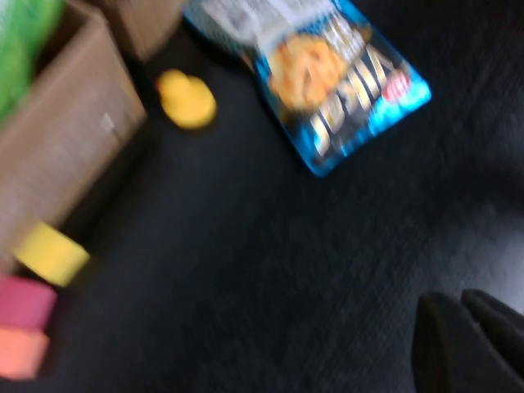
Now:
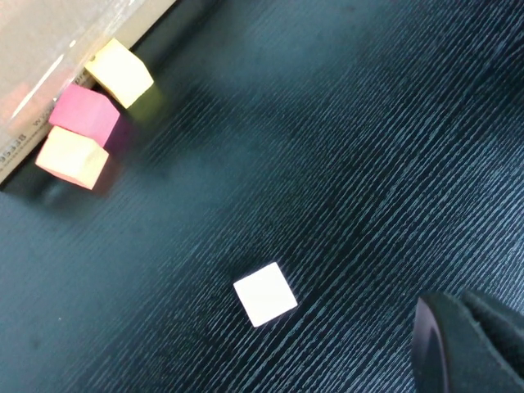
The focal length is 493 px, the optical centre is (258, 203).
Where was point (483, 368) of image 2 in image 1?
on the gripper
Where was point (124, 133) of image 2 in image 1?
[62, 311]
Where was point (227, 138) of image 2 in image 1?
[169, 303]
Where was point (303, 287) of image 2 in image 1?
out of view
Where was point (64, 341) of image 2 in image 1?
out of view
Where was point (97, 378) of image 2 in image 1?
out of view
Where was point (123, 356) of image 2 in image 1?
out of view
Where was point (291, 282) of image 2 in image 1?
out of view
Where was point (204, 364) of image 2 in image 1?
out of view
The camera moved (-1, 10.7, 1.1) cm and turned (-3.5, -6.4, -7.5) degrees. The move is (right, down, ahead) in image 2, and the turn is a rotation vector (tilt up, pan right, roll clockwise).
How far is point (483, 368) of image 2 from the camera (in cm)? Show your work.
In image 1: it moves with the camera, so can't triangulate
Depth ≈ 7.9 cm
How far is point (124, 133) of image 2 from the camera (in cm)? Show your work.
In image 1: (62, 311)
Lens distortion: small
Corrected for the turn = (62, 311) rotated by (3.5, 6.4, 7.5) degrees = (115, 255)
Shift in y = 255 - 133 = 122 px
Pixels from centre = 255 - 203 = 52 px
Depth = (focal length · move down - pixels from centre · move ahead) / shift = (493 · 10.7 - 52 · 1.1) / 122 = (5275.1 - 57.2) / 122 = 5217.9 / 122 = 42.8 cm
